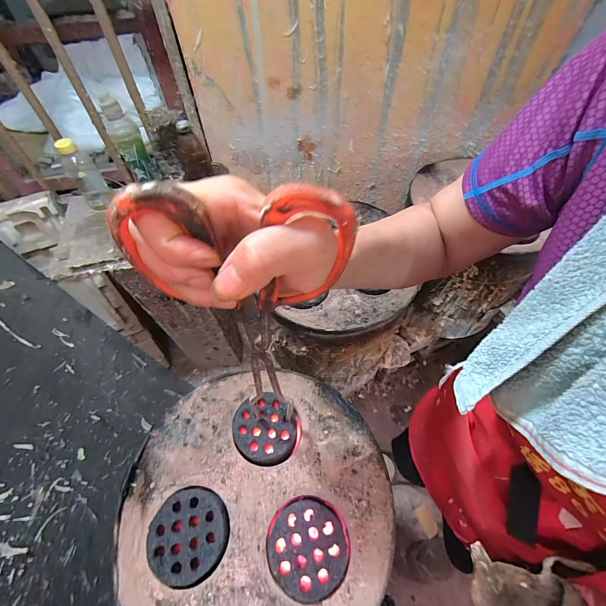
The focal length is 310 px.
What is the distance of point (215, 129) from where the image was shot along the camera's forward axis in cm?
80.8

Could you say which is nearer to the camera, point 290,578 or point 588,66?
point 588,66

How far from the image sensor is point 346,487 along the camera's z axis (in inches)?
17.32

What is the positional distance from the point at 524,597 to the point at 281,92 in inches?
40.68

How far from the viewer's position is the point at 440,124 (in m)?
0.92

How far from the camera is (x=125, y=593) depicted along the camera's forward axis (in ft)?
1.23

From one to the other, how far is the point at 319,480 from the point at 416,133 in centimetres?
96.3

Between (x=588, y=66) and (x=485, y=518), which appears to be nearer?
(x=588, y=66)

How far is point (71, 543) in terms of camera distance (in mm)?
483

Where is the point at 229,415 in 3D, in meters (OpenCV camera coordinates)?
(-0.119, 0.181, 0.501)

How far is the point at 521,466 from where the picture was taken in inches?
15.57

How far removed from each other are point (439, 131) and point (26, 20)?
1050mm

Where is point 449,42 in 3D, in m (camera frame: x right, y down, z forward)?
(0.363, -0.649, 0.749)

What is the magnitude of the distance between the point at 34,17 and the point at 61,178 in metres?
0.42

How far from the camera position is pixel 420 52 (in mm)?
758

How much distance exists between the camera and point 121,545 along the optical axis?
1.312 ft

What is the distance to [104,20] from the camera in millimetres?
623

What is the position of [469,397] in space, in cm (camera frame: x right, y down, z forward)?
(13.4, 7.5, 25.1)

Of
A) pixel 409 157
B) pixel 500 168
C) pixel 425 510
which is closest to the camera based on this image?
pixel 500 168

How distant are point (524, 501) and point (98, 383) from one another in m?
0.76

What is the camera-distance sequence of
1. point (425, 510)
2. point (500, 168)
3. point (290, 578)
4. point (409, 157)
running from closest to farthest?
1. point (500, 168)
2. point (290, 578)
3. point (409, 157)
4. point (425, 510)

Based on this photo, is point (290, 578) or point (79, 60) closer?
point (290, 578)

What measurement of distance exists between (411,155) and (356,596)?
106.8 cm
